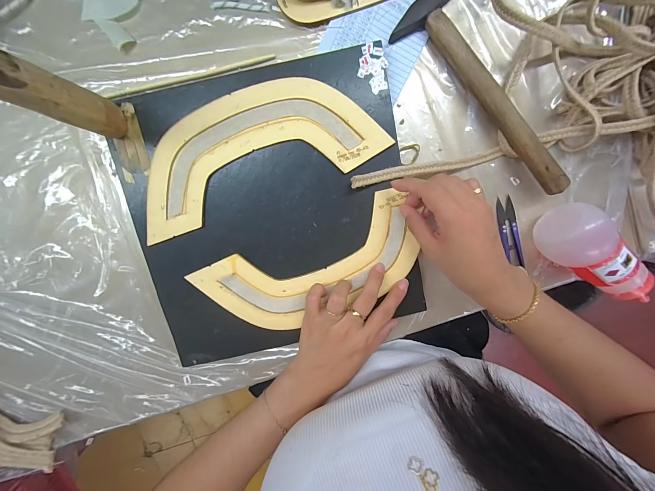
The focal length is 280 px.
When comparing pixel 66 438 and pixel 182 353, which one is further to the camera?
pixel 66 438

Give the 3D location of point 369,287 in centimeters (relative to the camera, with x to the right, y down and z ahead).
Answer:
(4.4, 4.4, 29.6)

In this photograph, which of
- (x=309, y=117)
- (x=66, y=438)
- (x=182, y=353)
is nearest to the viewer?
(x=309, y=117)

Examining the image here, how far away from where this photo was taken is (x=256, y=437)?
28.3 cm

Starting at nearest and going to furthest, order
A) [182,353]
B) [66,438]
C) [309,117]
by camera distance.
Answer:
[309,117] → [182,353] → [66,438]

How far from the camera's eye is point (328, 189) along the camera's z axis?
313mm

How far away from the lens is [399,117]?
1.054 feet

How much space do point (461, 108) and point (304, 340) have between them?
314 millimetres

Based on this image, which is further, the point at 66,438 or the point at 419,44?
the point at 66,438

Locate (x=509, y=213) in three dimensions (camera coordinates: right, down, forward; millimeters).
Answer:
(218, -39, 339)

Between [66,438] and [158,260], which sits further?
[66,438]

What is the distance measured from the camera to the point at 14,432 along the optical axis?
0.366 m

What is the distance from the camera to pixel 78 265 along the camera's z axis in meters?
0.345

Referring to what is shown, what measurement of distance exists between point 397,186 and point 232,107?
0.621ft

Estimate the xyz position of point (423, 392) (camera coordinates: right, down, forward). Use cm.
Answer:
(7.3, 11.2, 21.6)

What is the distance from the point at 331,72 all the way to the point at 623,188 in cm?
36.4

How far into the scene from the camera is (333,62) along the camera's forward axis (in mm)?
294

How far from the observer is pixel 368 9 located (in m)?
0.303

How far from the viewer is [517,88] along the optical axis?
0.315 m

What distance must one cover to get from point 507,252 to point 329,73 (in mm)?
289

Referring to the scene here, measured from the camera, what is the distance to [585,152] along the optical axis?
0.322 meters

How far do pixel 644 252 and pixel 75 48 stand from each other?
2.291ft

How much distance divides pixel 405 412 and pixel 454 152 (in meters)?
0.274
